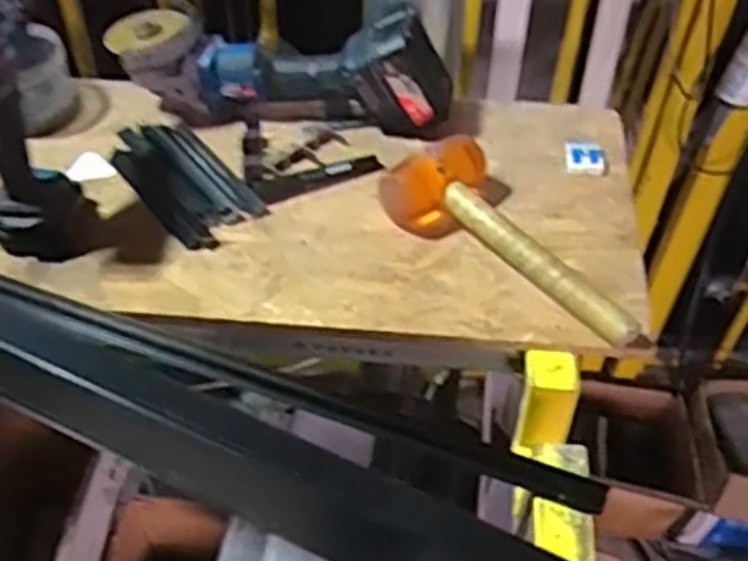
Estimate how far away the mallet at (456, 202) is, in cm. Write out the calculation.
Opposite edges: (435, 144), (620, 349)
Real span ≈ 26.5 cm
Apparent span = √((620 - 435)² + (349 - 144)²) = 276 px
Focal length ≈ 850 px
Depth = focal length · real span / apparent span = 850 · 26.5 / 276 = 81.6 cm
